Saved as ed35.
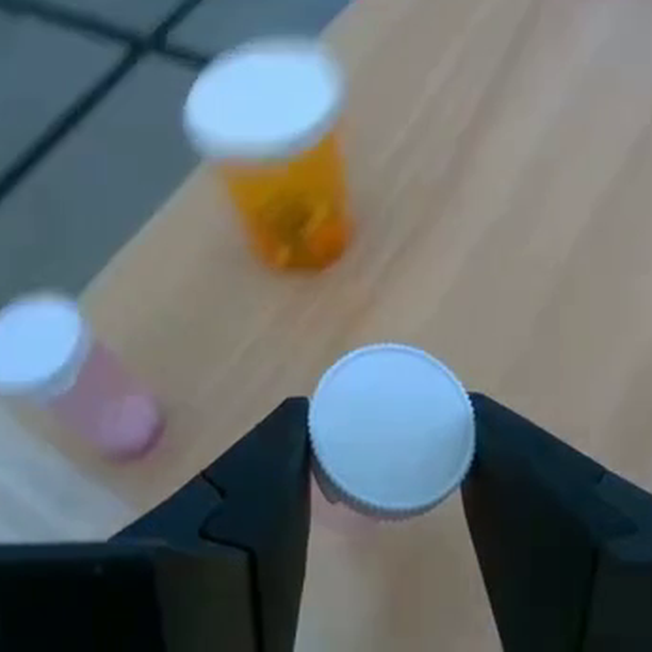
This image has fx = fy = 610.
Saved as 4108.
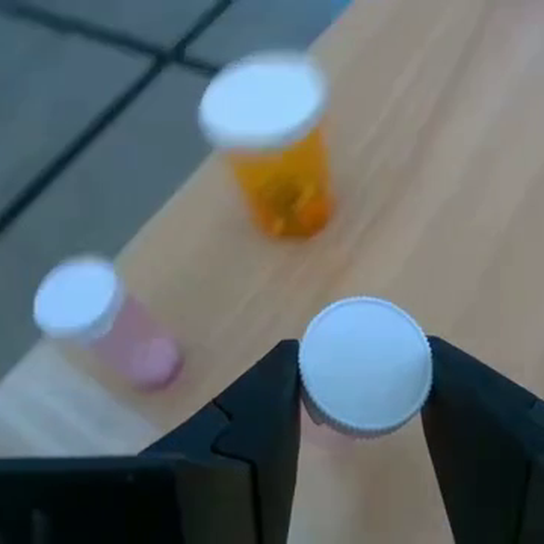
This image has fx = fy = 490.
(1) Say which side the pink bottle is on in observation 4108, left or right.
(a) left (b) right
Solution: (a)
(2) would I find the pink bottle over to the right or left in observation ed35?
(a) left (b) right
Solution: (a)
